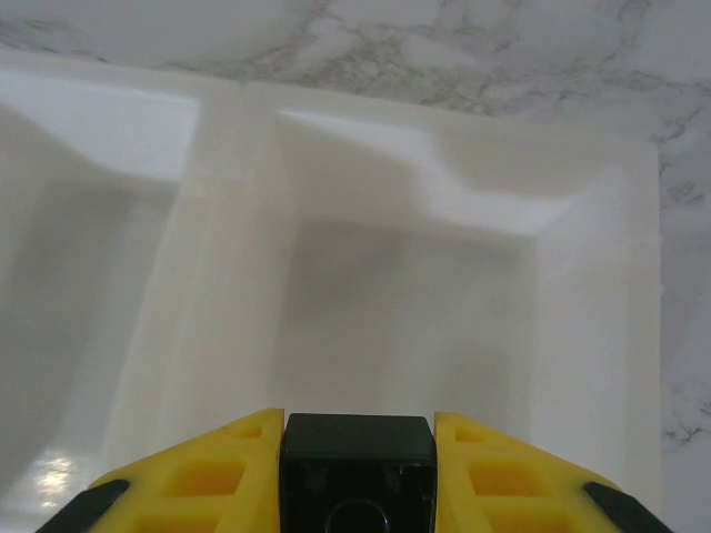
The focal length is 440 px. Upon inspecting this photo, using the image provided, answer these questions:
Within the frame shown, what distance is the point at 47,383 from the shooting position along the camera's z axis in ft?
0.588

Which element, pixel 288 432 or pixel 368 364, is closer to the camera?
pixel 288 432

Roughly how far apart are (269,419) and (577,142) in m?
0.110

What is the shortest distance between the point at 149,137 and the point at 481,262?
14.1cm

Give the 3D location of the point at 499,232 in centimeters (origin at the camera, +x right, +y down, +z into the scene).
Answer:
(6.0, -1.6, 18.2)

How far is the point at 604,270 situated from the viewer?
12.3cm

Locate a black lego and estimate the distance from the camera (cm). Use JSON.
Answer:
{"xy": [356, 461], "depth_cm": 7.3}

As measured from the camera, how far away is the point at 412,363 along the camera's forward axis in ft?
0.595

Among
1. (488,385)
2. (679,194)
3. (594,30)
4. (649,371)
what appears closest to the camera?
(649,371)

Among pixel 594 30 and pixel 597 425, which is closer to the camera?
pixel 597 425

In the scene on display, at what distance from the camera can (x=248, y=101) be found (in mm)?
125

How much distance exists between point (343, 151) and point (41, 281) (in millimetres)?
150

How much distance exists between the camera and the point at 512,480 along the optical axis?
0.071 metres

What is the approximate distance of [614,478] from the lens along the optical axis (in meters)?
0.105

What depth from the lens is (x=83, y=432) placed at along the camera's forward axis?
0.174 meters

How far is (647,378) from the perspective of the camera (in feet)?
0.353

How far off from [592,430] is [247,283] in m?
0.106

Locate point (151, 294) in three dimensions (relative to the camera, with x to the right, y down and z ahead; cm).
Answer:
(-5.2, 0.6, 11.1)
